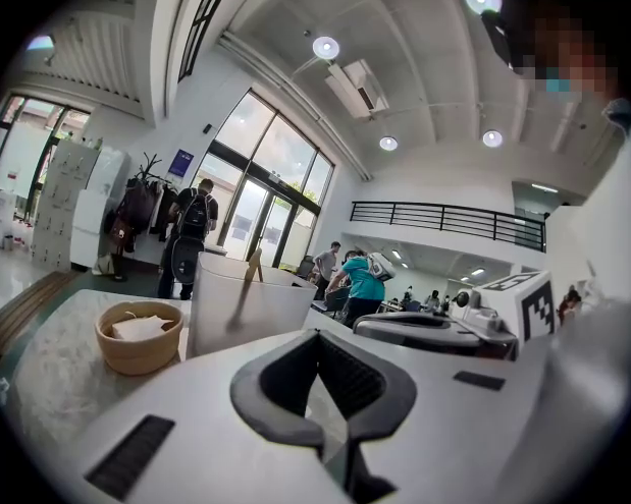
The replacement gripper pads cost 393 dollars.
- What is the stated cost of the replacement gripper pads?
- The stated cost of the replacement gripper pads is 393 dollars.
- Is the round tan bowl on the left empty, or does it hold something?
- The bowl is not empty; it holds something white.
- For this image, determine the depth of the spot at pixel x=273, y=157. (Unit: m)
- approximately 3.60 meters
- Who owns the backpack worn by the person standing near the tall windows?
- The photo cannot tell.
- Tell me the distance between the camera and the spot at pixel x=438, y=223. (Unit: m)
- approximately 3.81 meters
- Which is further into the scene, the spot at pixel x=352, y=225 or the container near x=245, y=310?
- the spot at pixel x=352, y=225
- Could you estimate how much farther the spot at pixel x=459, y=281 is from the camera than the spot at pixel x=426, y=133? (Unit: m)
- approximately 2.27 meters
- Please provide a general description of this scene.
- The photo shows a bright, high-ceilinged indoor space with white walls, tall windows and an upper level bordered by a black railing. Several people are present in the background, and a dark gripper extends over a pale surface in the foreground.
